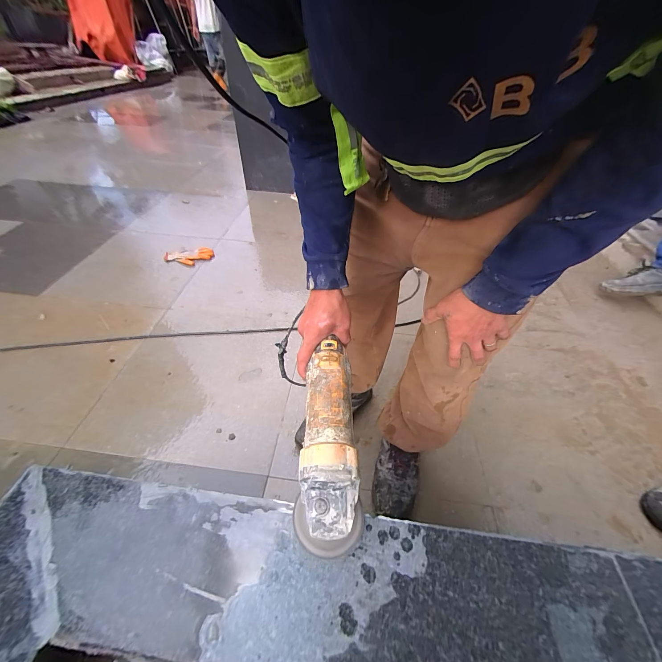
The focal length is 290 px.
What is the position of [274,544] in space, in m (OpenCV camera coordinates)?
(-0.070, 0.264, 0.352)

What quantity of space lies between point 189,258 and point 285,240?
1.678ft

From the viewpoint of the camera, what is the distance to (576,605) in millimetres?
325

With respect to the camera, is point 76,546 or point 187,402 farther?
point 187,402

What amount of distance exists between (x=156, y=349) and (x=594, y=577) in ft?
3.986

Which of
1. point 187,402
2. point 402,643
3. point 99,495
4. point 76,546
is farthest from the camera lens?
point 187,402

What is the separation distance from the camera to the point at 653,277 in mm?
1199

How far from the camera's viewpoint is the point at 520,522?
70.9 cm

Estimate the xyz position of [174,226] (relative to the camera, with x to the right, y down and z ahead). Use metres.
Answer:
(-0.893, -0.593, 1.626)

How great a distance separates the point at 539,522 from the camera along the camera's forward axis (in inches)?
28.36

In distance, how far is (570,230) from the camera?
29.7 cm

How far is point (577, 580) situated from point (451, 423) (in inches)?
12.60

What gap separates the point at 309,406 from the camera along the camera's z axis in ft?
1.243

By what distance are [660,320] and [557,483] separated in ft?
3.338

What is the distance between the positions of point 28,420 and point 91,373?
0.200 meters

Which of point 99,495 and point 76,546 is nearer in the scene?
point 76,546

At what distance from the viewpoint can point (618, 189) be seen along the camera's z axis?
258mm

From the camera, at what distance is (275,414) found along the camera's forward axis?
90.4cm

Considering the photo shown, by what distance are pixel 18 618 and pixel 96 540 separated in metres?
0.080

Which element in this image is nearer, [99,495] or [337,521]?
[337,521]

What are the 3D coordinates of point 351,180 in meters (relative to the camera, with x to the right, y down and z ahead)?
(0.028, -0.204, 0.387)

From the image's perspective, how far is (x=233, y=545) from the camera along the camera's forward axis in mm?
350

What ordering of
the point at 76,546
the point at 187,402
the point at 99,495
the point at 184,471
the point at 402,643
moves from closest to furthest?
the point at 402,643 → the point at 76,546 → the point at 99,495 → the point at 184,471 → the point at 187,402
